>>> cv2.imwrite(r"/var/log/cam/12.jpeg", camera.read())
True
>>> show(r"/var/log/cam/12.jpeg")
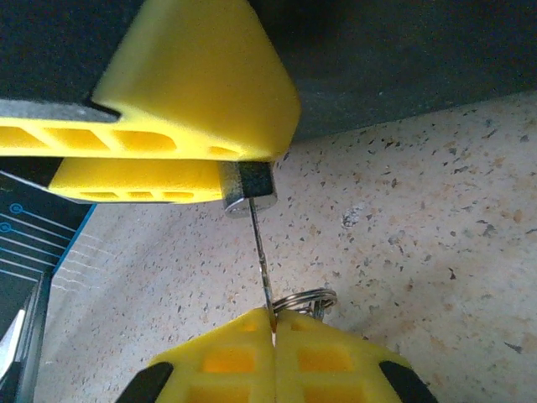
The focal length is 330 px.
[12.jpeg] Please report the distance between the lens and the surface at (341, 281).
4.6 inches or so.
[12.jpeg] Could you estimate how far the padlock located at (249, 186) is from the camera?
2.8 inches or so.
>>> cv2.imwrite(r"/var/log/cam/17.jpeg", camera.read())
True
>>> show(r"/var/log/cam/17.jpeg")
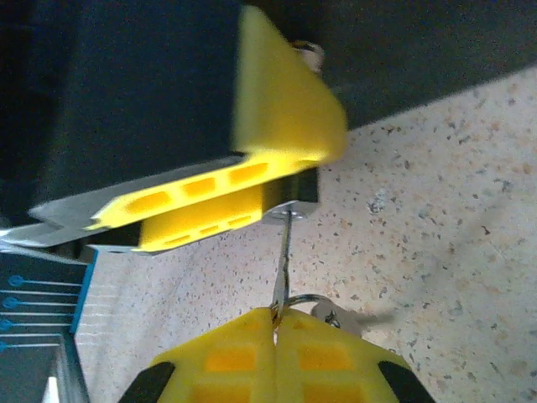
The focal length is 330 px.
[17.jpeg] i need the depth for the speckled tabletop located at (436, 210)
About 4.7 inches from the camera.
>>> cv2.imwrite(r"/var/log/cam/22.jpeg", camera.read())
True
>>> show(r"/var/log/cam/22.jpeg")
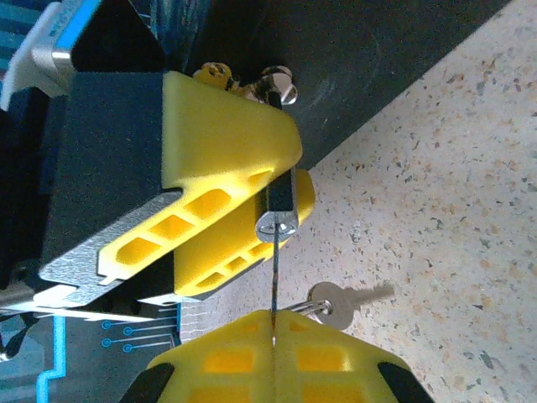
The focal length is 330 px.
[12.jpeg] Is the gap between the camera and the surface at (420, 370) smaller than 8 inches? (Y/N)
Y
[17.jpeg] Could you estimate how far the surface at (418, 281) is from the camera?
About 4.7 inches.
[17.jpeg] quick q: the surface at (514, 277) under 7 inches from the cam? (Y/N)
Y
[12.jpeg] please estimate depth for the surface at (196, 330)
It's 6.6 inches away.
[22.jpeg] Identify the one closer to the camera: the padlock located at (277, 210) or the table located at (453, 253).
The closer one is the padlock.
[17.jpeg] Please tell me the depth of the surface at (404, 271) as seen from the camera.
The depth is 4.9 inches.
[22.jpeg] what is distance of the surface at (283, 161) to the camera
About 3.4 inches from the camera.
